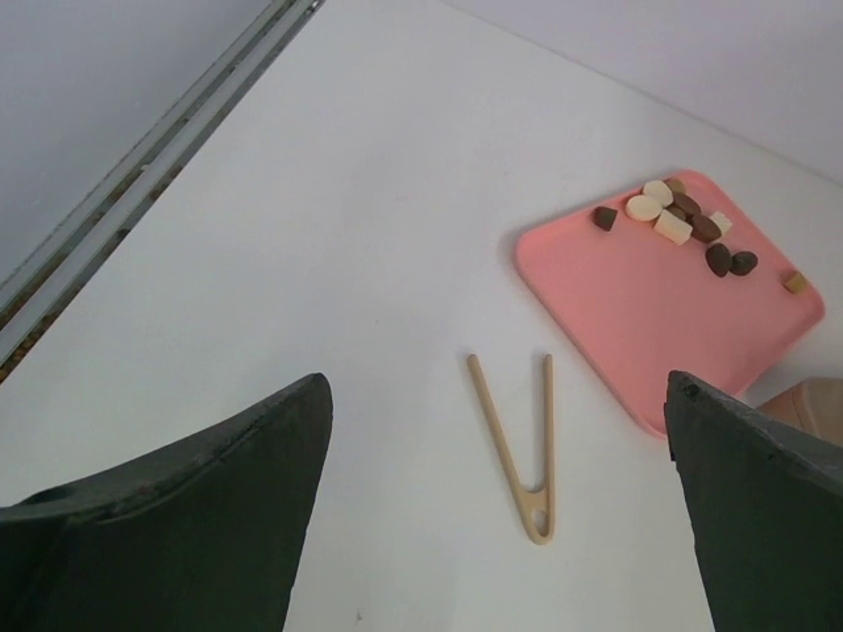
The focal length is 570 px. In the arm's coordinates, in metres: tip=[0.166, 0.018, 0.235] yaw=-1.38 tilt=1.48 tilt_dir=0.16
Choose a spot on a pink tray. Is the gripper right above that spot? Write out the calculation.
Pink tray: at (653, 316)
Going straight down, the gripper lands at: (374, 558)
Gap right in the image ≈ 0.224 m
Gap up in the image ≈ 0.219 m
Image right, in the arm's axes = (cos(yaw), sin(yaw)) = (cos(-1.38), sin(-1.38)) = (0.190, -0.982)
Image up, in the arm's axes = (-sin(yaw), cos(yaw)) = (0.982, 0.190)
Move = gap right * image right + gap up * image up = 0.224 * (0.190, -0.982) + 0.219 * (0.982, 0.190) = (0.258, -0.178) m
Goal = tip + move = (0.166, 0.018) + (0.258, -0.178) = (0.424, -0.160) m
Length of the move = sqrt(0.258^2 + (-0.178)^2) = 0.313 m
Lined up (within 0.02 m)? 0.313 >= 0.02, so no
